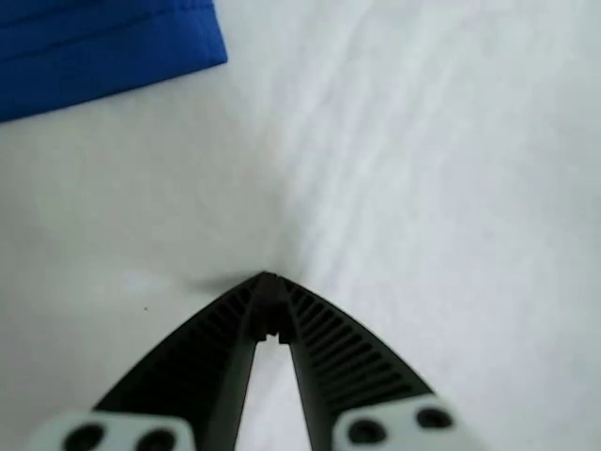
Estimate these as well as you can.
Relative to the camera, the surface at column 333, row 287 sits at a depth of 12 cm.
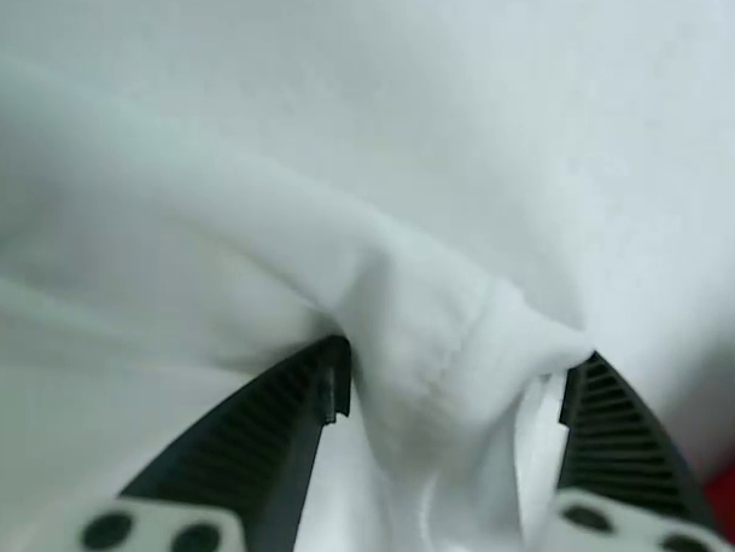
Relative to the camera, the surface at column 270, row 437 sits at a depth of 10 cm.
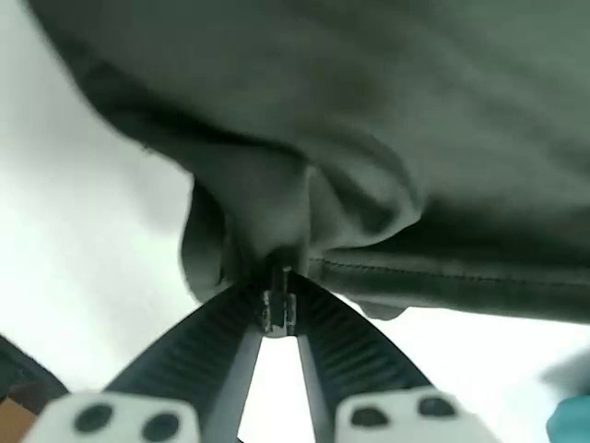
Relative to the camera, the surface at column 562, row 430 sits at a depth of 19 cm.
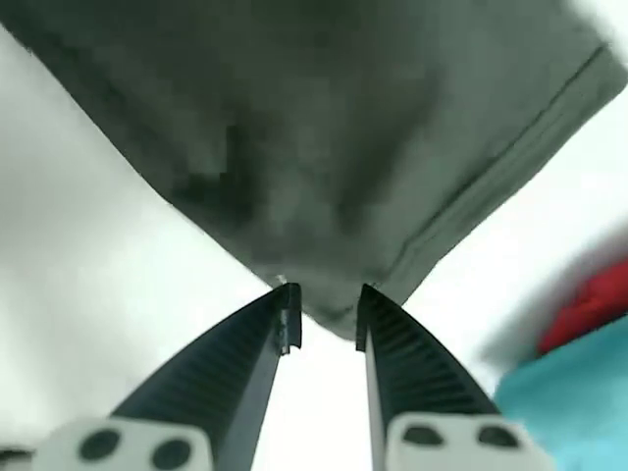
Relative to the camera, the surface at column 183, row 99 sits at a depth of 16 cm.
